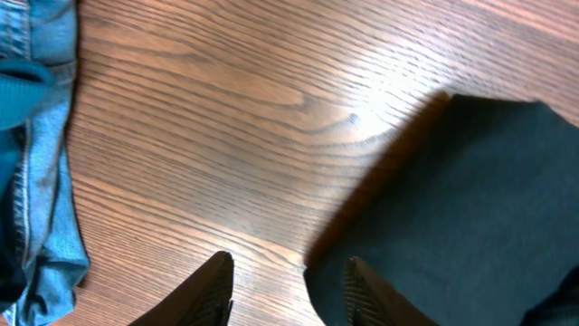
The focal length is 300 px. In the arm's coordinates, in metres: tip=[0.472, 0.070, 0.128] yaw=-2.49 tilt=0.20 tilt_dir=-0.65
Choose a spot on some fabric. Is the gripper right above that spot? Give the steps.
Fabric: at (37, 21)
Where the gripper would land: (298, 162)
Gap right in the picture ≈ -0.157 m
Gap up in the picture ≈ 0.094 m
Picture right, in the arm's axes = (cos(yaw), sin(yaw)) = (cos(-2.49), sin(-2.49)) = (-0.795, -0.606)
Picture up, in the arm's axes = (-sin(yaw), cos(yaw)) = (0.606, -0.795)
Move = gap right × picture right + gap up × picture up = -0.157 × (-0.795, -0.606) + 0.094 × (0.606, -0.795) = (0.182, 0.020) m
Target = tip + move = (0.472, 0.070) + (0.182, 0.020) = (0.654, 0.090) m
Length of the move = √(0.182² + 0.020²) = 0.183 m
Lined up (within 0.02 m)? 0.183 ≥ 0.02, so no
